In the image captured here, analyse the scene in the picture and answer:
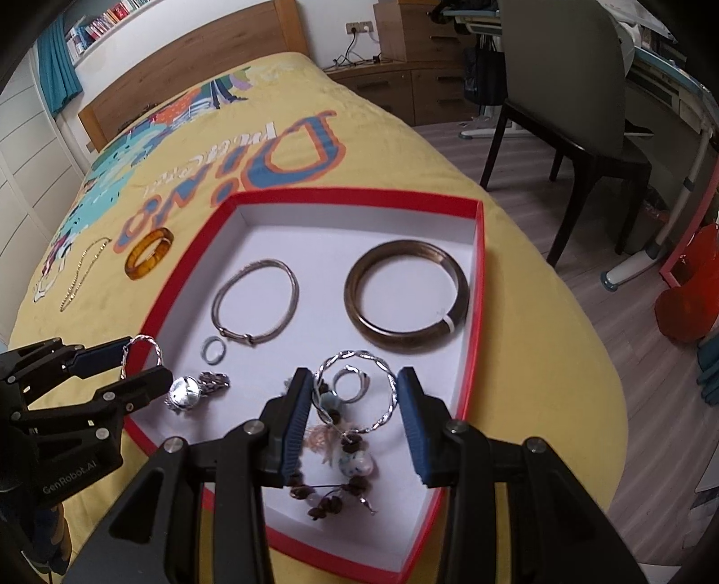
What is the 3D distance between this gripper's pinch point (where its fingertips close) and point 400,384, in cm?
2.7

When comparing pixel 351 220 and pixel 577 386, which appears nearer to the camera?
pixel 577 386

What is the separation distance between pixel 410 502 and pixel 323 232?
0.630ft

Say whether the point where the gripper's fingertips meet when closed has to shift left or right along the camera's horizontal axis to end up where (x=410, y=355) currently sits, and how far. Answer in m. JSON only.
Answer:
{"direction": "right", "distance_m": 0.029}

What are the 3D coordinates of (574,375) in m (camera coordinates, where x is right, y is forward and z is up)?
(0.136, 0.127, -0.045)

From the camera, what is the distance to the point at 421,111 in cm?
129.5

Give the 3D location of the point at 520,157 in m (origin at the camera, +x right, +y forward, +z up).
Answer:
(0.825, 1.066, 0.726)

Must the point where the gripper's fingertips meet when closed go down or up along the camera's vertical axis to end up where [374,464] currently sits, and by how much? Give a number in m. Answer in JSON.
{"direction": "down", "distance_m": 0.044}

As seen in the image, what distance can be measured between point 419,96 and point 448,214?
5.090ft

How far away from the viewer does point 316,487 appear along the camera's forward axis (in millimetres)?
109

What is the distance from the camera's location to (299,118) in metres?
0.400

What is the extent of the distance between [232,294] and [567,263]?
95.5 cm

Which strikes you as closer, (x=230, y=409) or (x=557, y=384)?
(x=557, y=384)

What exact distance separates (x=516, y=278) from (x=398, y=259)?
86 mm

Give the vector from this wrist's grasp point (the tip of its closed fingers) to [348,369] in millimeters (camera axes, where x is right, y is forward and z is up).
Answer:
(-5, 19, -1)

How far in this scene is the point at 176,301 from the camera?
0.179 m

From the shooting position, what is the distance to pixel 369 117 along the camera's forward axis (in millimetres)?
373

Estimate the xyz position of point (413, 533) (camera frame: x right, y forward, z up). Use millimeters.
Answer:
(28, 97, -112)

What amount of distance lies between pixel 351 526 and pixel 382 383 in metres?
0.080

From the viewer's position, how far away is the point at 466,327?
0.470ft

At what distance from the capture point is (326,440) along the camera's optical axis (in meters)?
0.128

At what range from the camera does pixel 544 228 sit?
803 mm

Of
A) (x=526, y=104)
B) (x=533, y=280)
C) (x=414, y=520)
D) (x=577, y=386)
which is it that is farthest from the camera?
(x=526, y=104)

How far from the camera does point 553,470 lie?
1.92 inches

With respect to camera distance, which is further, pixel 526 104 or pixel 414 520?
pixel 526 104

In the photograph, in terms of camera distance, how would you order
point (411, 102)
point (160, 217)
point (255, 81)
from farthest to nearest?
point (411, 102) > point (255, 81) > point (160, 217)

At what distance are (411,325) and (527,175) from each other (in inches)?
49.34
